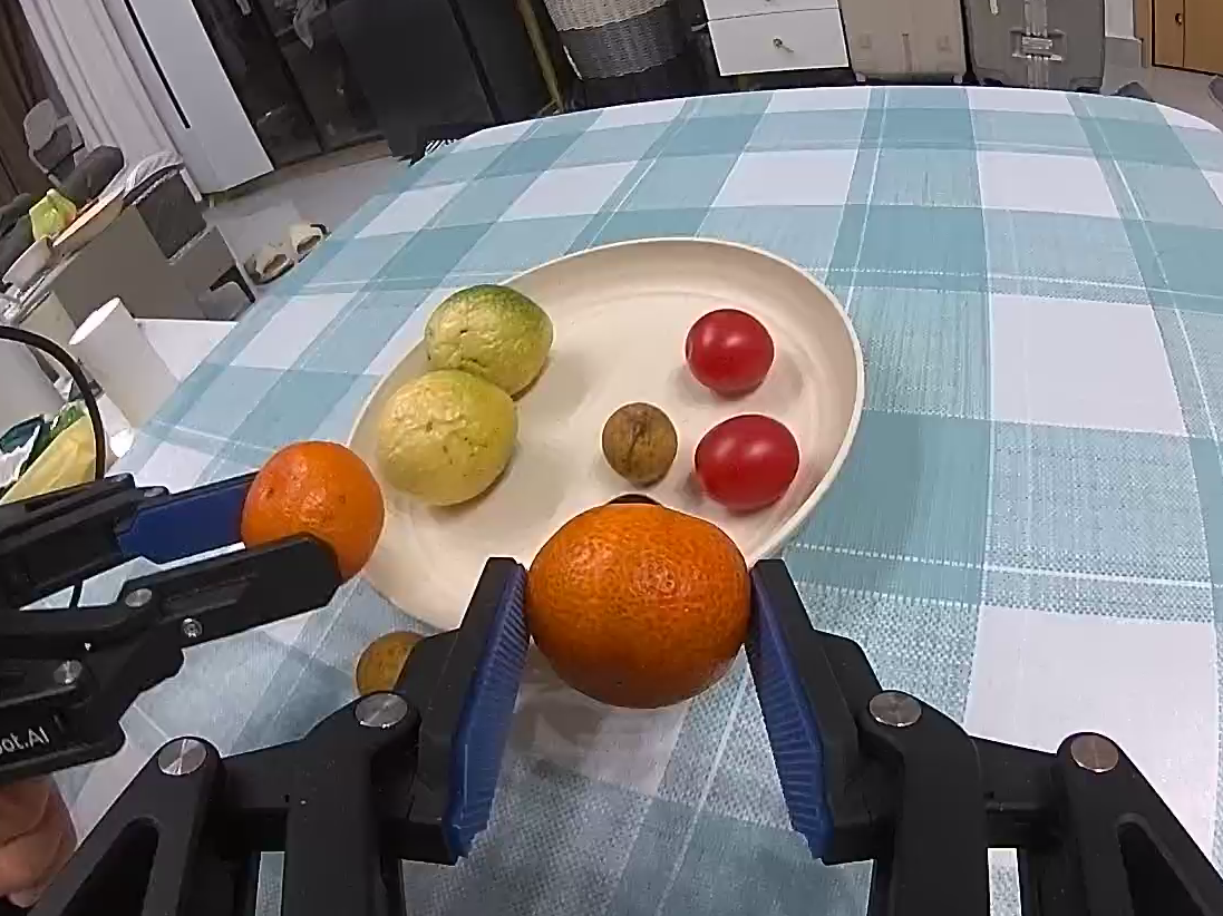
Question: If your gaze crosses the photo side to side and lands on the red cherry tomato located at <728, 350> earlier than the paper roll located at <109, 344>, which edge is it heading toward, left or right?
Answer: left

Question: Judging sizes from this photo as if everything were the same distance away, would you overestimate or underestimate the size of the paper roll relative to the red cherry tomato located at <728, 350>?
Answer: underestimate

Question: If the image is turned a quarter turn clockwise, does the paper roll end up higher or lower than the red cherry tomato located at <728, 350>?
Answer: higher

Question: A gripper starting at the camera moves straight at a fixed speed. Which of the red cherry tomato located at <728, 350> or the paper roll takes less time to reach?
Answer: the red cherry tomato

